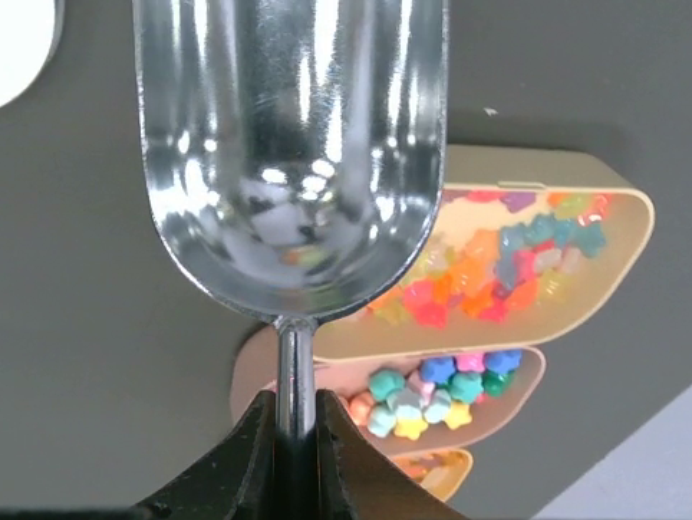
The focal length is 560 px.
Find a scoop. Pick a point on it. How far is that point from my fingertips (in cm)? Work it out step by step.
Where the fingertips would meet: pixel (298, 400), depth: about 14.9 cm
Scoop: pixel (292, 89), depth: about 10.5 cm
Ahead = object depth - fingertip depth = 10.5 - 14.9 = -4.4 cm
Right of the fingertips: about 0.0 cm
Down from the fingertips: about -6.4 cm
Distance = sqrt(ahead^2 + right^2 + down^2) = sqrt((-4.4)^2 + 0.0^2 + (-6.4)^2) = 7.8 cm
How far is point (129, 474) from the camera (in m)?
0.377
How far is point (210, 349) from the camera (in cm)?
31.3
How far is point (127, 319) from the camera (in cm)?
28.1
